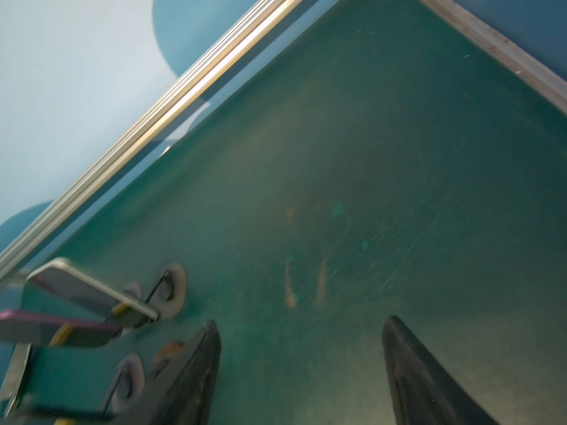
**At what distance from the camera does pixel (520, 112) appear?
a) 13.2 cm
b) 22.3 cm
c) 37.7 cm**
b)

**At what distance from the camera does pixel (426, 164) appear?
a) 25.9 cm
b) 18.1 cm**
a)

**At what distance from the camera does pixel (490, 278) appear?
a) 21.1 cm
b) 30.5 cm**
a)

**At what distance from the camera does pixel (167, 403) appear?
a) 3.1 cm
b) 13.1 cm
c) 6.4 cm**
c)

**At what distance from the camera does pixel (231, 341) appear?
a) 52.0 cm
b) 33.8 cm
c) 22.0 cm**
b)

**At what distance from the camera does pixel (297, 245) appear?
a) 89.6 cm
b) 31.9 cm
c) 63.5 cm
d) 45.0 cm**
b)

